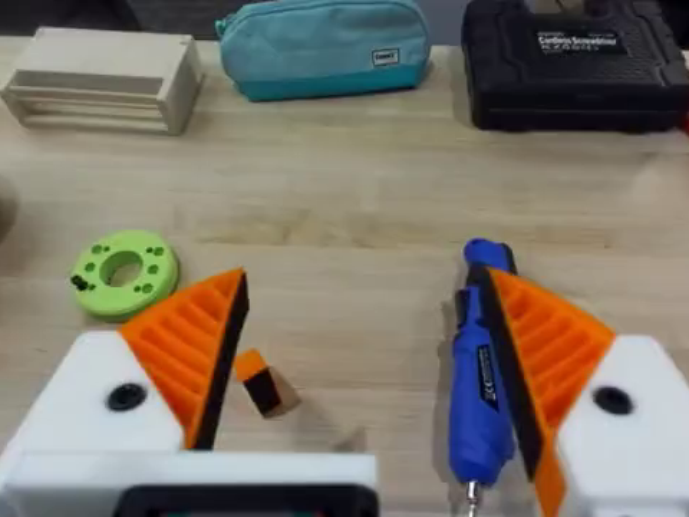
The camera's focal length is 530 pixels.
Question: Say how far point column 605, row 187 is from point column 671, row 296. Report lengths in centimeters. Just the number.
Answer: 13.0

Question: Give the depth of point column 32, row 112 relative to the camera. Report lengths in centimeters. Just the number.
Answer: 59.3

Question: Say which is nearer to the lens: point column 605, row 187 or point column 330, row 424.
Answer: point column 330, row 424

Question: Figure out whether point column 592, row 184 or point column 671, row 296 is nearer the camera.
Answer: point column 671, row 296

